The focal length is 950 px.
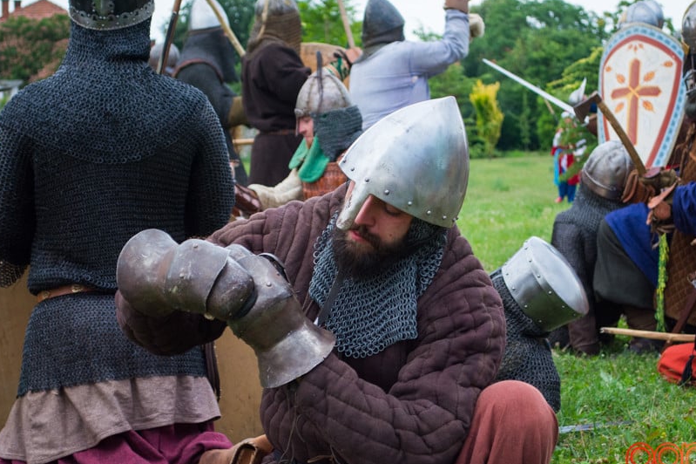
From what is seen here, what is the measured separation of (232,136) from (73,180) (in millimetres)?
5853

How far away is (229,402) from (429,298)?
1.57 metres

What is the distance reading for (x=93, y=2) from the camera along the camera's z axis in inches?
117

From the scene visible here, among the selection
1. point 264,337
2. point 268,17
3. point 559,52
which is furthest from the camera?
point 559,52

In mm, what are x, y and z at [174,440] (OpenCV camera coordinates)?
(-559, 670, 3062)

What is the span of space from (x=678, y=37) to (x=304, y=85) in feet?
15.2

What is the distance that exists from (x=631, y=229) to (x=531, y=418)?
377cm

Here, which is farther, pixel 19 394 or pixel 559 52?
pixel 559 52

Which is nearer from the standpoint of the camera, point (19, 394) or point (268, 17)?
point (19, 394)

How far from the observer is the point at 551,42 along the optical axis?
34.0 m

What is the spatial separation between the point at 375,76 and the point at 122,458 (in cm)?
390

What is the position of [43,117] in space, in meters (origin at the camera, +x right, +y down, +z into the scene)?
(-0.93, -0.35, 2.91)

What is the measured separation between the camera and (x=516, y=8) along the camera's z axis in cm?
4663

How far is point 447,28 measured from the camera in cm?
634

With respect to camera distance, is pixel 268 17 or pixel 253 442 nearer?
pixel 253 442

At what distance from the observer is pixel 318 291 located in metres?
2.37

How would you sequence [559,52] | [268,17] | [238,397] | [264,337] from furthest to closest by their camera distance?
1. [559,52]
2. [268,17]
3. [238,397]
4. [264,337]

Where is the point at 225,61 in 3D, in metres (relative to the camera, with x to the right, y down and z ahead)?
(-1.08, -1.50, 8.37)

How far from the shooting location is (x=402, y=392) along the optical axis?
2.17 meters

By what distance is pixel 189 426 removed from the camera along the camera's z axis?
122 inches

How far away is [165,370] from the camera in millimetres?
3041

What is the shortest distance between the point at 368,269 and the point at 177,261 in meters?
0.52

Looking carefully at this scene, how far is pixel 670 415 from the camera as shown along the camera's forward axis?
13.9 feet
